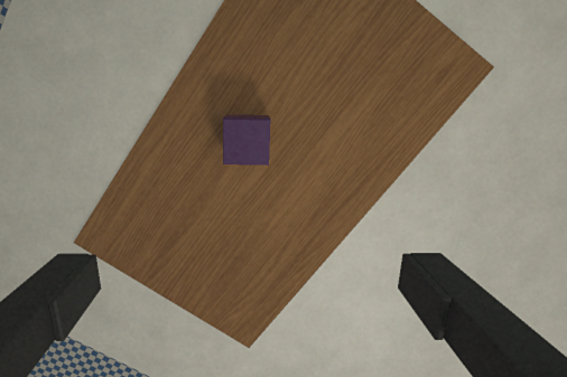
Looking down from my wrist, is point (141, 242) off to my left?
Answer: Yes.
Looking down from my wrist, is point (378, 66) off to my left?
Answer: No.
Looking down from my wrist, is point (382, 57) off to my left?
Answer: No.
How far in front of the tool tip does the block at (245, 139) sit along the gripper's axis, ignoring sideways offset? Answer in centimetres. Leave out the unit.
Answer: 26.4
